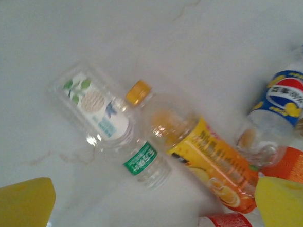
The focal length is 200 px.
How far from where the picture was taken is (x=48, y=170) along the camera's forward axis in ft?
0.781

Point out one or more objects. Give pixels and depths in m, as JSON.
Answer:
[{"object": "orange bottle", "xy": [207, 159], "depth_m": 0.227}]

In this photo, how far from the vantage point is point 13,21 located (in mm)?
248

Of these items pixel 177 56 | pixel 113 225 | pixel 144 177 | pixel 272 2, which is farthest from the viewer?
pixel 272 2

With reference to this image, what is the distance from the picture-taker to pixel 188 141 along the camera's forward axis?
0.223m

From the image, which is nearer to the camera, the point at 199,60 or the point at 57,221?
the point at 57,221

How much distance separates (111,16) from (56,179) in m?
0.225

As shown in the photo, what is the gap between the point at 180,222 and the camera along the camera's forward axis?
0.265m

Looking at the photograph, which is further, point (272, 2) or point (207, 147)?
point (272, 2)

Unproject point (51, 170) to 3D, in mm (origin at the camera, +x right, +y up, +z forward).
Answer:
(-118, -67, 239)

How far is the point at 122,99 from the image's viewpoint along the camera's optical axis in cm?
26.7

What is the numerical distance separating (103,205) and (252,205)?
0.176 m

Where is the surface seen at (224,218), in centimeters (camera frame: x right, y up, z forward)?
(8.8, -12.7, 24.4)

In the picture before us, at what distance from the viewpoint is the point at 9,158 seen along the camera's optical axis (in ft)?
0.757

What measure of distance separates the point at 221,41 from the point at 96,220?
0.311 meters

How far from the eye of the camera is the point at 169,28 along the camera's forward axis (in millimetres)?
299

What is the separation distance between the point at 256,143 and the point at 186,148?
10.1 centimetres

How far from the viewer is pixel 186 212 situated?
0.268 meters
